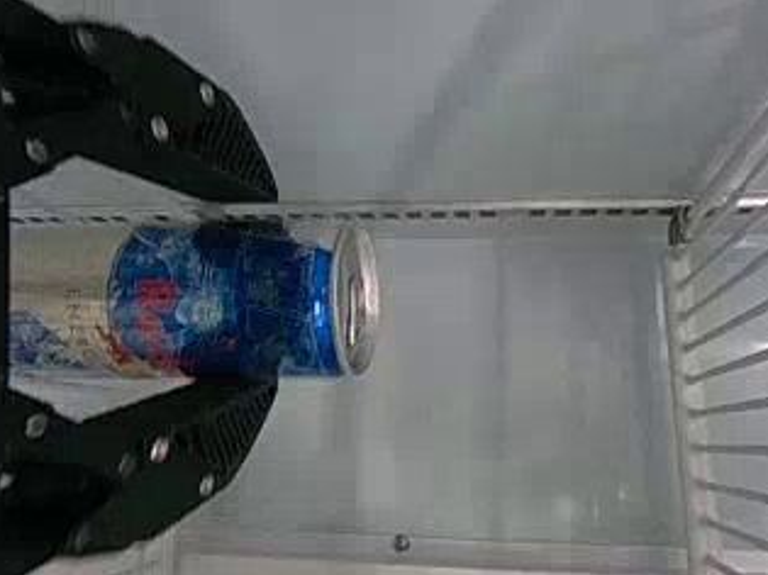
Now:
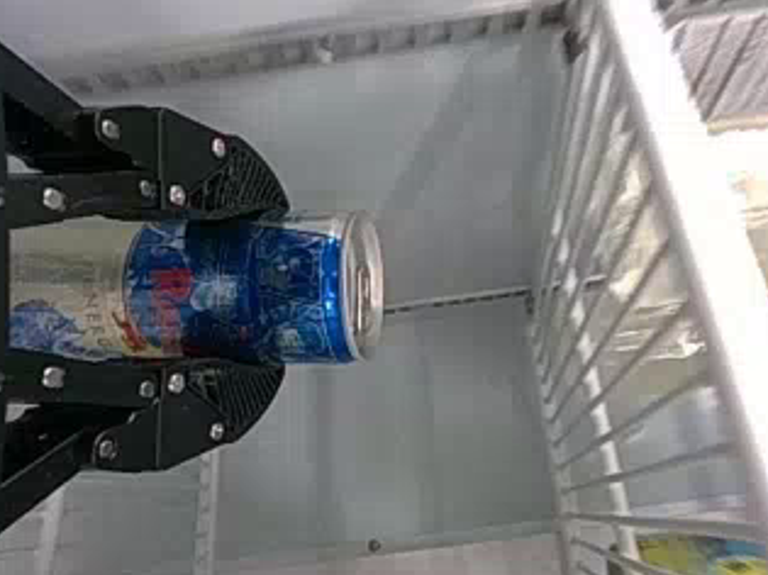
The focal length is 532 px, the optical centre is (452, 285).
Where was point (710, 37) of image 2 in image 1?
out of view
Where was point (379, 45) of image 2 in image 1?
out of view
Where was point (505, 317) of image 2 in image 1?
[632, 247]
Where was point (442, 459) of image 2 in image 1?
[514, 437]
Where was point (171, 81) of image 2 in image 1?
out of view
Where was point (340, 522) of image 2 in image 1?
[358, 501]
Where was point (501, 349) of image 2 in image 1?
[619, 292]
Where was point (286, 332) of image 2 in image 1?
moved
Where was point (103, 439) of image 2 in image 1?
on the gripper
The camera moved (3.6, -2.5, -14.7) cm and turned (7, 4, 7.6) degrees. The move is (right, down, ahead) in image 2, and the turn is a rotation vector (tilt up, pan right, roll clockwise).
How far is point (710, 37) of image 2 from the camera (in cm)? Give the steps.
In image 1: out of view, so can't triangulate
Estimated depth ≈ 22.1 cm
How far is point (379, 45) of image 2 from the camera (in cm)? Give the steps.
In image 1: out of view, so can't triangulate
Estimated depth ≈ 20.2 cm
